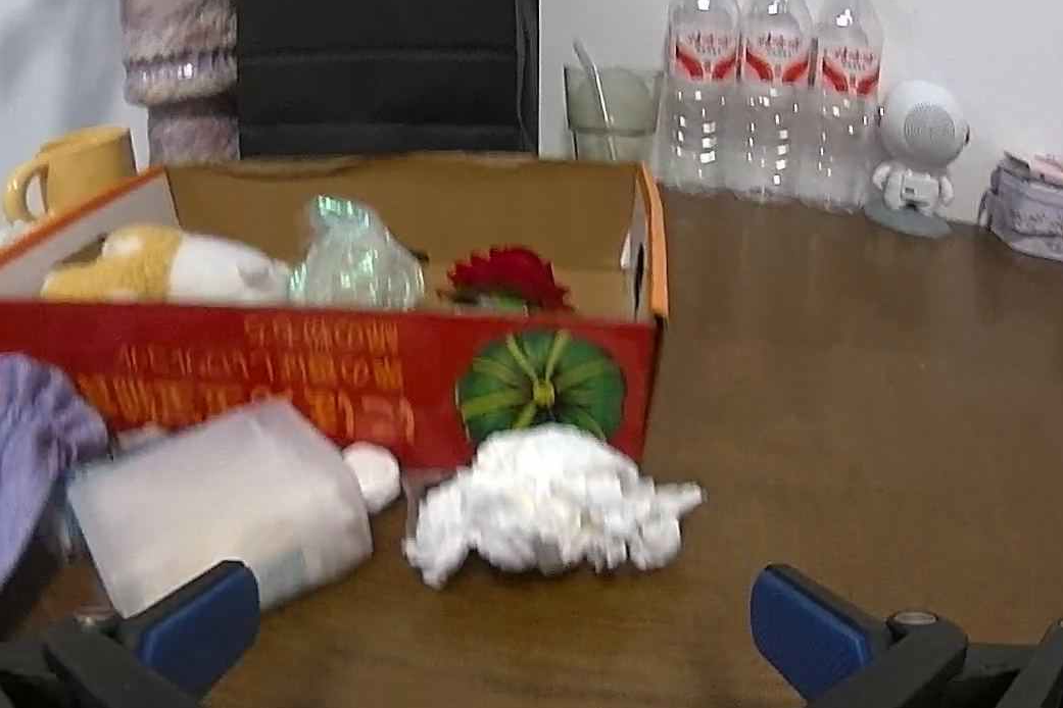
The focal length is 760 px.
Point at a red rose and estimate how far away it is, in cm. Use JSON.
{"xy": [514, 273], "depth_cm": 35.5}
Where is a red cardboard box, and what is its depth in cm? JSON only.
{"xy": [423, 384], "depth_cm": 26.8}
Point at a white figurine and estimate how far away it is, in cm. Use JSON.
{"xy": [922, 125], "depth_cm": 54.4}
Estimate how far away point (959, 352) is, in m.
0.39
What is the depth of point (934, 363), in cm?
37.5
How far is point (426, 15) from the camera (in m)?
0.55
